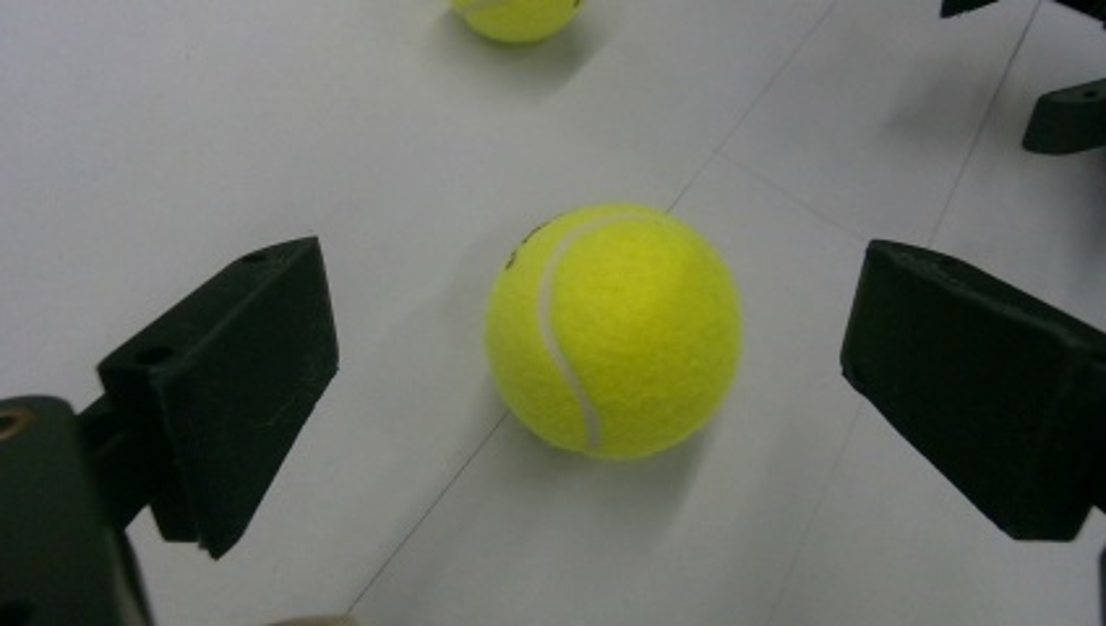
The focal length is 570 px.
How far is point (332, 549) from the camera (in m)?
0.146
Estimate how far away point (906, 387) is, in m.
0.080
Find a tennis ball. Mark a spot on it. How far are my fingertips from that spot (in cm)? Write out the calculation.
Where the fingertips would meet: at (577, 288), depth ≈ 10.8 cm
Tennis ball: at (611, 332), depth ≈ 12.1 cm
Forward = object depth − fingertip depth = 12.1 − 10.8 = 1.3 cm
Right of the fingertips ≈ 0.8 cm
Down from the fingertips ≈ 0.9 cm
Total distance = √(forward² + right² + down²) = √(1.3² + 0.8² + 0.9²) = 1.8 cm
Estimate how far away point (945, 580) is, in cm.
16.5
